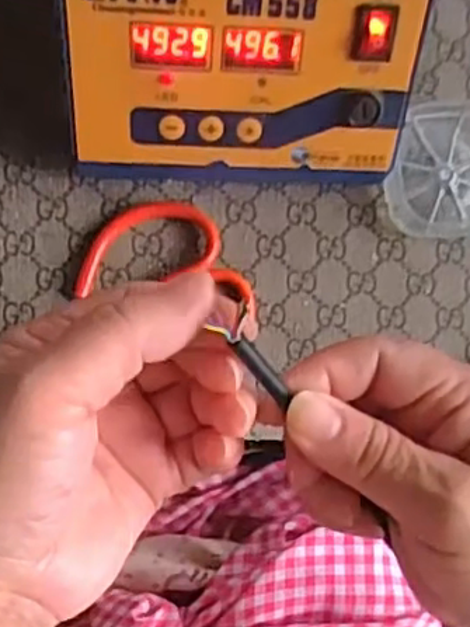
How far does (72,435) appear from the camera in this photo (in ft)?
0.660

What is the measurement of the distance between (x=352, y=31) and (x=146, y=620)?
0.250 meters

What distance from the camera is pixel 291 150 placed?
1.146 feet

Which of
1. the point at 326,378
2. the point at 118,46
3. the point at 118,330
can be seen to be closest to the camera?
the point at 118,330

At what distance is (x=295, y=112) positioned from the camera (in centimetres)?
34.1

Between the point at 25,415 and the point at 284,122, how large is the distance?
19.2cm

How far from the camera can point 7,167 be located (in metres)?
0.369

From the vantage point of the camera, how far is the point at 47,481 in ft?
0.647

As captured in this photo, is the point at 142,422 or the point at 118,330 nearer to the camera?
the point at 118,330

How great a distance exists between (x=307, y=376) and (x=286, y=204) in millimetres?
156

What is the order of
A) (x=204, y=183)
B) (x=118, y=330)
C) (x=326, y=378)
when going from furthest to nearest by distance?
(x=204, y=183)
(x=326, y=378)
(x=118, y=330)

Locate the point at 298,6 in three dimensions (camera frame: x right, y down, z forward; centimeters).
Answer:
(2.3, -10.9, 31.5)

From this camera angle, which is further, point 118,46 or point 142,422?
point 118,46

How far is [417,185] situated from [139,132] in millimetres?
127

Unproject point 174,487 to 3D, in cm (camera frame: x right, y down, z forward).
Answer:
(-1.9, 5.5, 25.2)

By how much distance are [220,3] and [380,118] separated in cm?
7.8

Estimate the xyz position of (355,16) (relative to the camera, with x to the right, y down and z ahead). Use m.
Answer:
(0.044, -0.107, 0.319)

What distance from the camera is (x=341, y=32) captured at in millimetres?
322

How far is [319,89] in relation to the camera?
1.096 ft

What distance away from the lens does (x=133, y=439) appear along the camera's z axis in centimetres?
24.8

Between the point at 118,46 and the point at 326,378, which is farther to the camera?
the point at 118,46

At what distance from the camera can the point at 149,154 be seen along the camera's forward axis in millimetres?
345

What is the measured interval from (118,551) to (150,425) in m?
0.041
